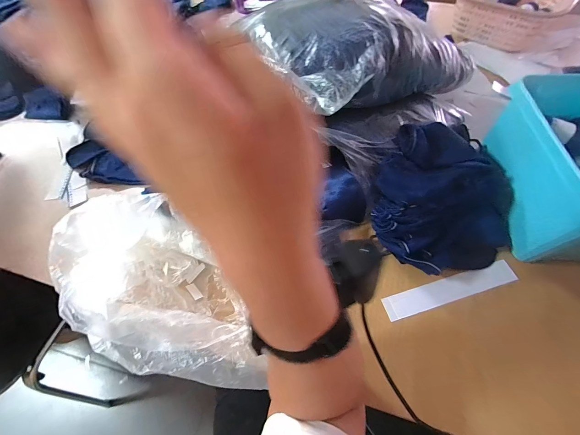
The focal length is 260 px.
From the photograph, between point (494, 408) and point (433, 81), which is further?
point (433, 81)

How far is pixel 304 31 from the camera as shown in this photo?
0.42 m

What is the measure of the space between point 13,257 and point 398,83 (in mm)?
755

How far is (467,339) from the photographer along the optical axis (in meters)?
0.38

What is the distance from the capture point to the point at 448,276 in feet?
1.33

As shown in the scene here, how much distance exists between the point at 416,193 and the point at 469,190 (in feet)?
0.28

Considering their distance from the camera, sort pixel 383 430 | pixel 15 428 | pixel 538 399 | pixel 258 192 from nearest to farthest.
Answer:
pixel 258 192, pixel 538 399, pixel 383 430, pixel 15 428

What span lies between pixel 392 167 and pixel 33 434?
4.609ft

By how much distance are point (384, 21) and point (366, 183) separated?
0.24m

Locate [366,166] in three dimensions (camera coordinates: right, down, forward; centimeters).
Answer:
(12.2, -8.1, 42.2)

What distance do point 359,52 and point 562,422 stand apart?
0.55 meters

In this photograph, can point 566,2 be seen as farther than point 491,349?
Yes

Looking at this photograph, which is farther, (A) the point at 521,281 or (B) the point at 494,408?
(A) the point at 521,281

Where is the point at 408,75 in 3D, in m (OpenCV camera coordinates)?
(0.196, -0.233, 0.434)

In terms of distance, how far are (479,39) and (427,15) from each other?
0.20 metres

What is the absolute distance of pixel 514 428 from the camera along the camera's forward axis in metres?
0.33

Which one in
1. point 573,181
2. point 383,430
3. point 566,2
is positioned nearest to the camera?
point 573,181

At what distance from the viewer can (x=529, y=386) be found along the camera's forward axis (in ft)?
1.15

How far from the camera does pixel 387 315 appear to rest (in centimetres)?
39.0

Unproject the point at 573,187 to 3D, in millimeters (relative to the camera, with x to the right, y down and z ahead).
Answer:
(333, -35, 311)

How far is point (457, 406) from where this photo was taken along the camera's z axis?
0.34 meters

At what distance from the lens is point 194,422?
3.399 ft

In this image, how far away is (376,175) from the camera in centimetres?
41.8
